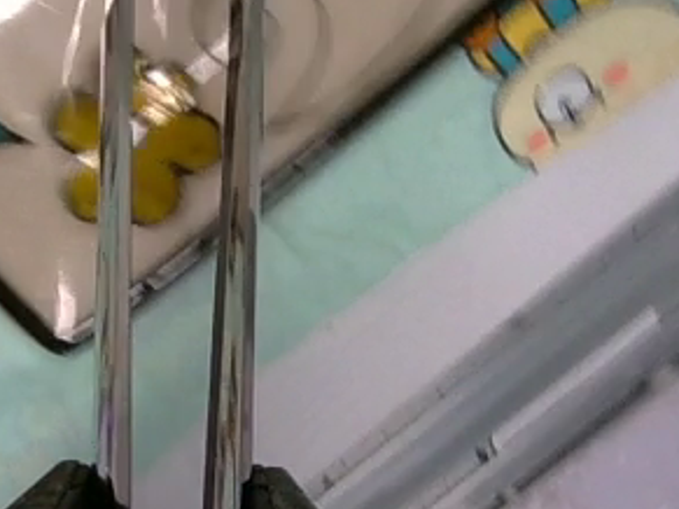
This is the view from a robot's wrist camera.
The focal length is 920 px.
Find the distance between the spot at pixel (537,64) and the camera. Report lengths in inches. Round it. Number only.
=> 12
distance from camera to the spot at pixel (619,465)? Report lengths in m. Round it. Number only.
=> 0.32
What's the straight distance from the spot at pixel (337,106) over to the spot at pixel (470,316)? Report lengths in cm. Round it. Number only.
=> 8
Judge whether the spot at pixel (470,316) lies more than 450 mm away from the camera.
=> No.
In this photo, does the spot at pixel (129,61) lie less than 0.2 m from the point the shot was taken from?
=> No.
